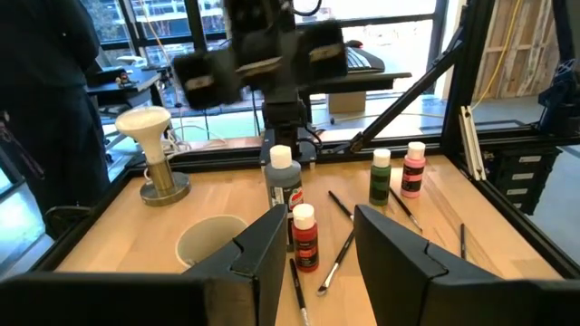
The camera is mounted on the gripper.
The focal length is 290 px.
As the camera sees it, on which side, right or left, is the red-labelled bottle @ <304, 226> free to be touched without a sideways swipe also catching the cup?
A. right B. left
Answer:
A
Should someone who says the cup appears right of the gripper in the wrist camera view be corrected?
A. no B. yes
Answer:
B
